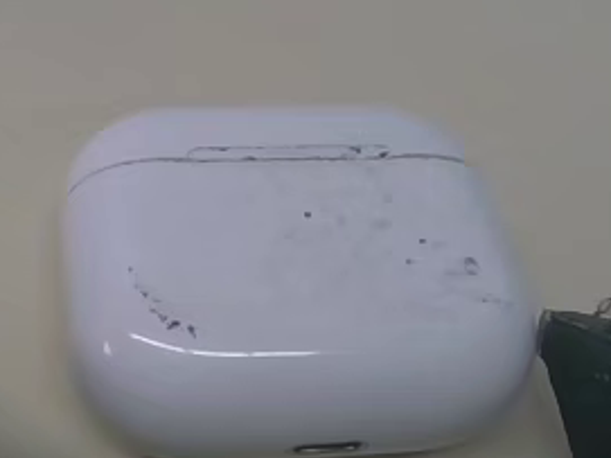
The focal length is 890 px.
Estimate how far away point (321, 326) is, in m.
0.090
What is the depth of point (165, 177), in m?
0.100
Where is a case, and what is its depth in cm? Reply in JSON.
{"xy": [291, 280], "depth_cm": 9.3}
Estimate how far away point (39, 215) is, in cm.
11.5
